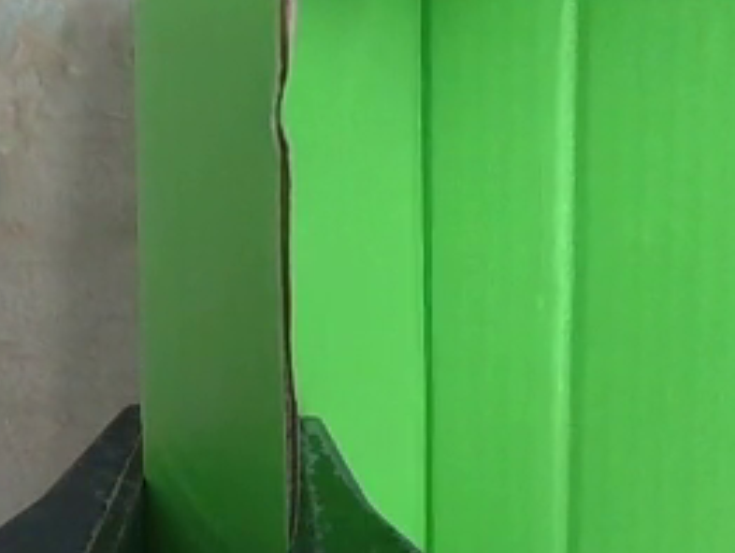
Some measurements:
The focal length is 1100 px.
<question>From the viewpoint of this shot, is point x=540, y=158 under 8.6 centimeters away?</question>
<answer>no</answer>
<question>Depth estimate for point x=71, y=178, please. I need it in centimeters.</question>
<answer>approx. 15.2 centimeters</answer>
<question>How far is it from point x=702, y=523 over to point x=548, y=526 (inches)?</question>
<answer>approx. 0.9 inches</answer>
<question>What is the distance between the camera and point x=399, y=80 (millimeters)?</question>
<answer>approx. 164 millimeters</answer>
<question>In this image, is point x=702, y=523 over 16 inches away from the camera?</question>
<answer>no</answer>
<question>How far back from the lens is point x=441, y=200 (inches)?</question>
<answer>approx. 6.8 inches</answer>
